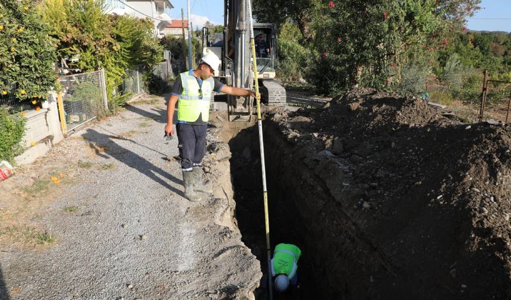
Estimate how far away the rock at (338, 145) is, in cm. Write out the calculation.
Edge pixels: (337, 137), (337, 154)
Physical span ~ 30.8 cm
Span in the image = 154 - 137 = 17 px
Focal length ~ 360 px
Depth = focal length * physical span / span in the image = 360 * 30.8 / 17 = 652.2 cm
